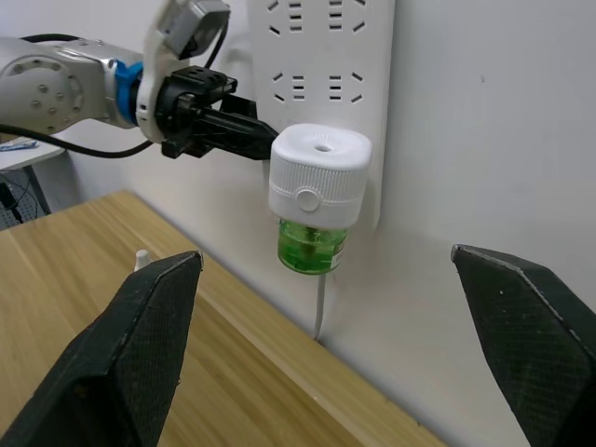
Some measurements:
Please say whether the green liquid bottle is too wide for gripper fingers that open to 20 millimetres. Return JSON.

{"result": true}

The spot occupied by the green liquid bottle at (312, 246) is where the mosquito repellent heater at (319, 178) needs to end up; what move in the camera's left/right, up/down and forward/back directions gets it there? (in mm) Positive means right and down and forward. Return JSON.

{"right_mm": -3, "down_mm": 39, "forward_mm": 31}

